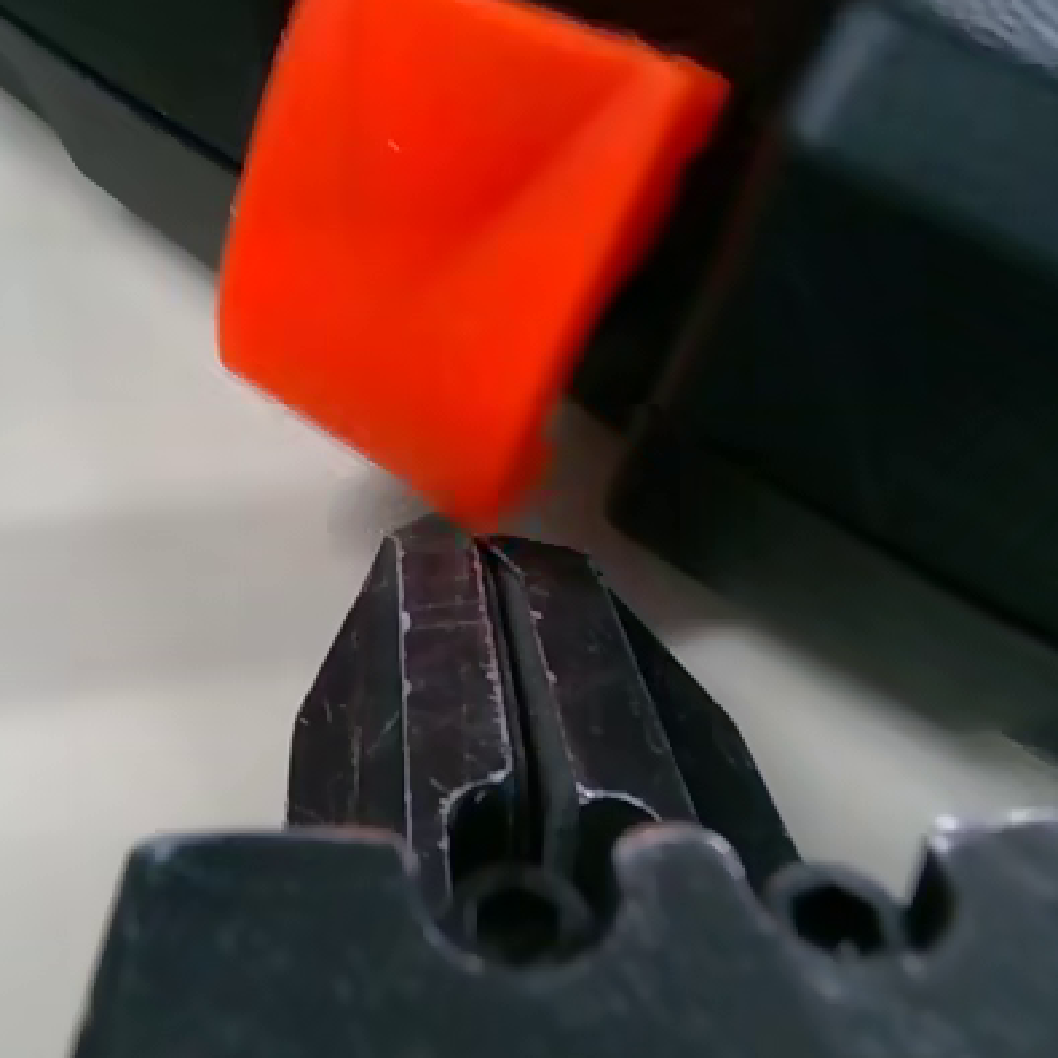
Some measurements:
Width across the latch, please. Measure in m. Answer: 0.029 m or so.
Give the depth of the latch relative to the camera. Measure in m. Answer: About 0.076 m.
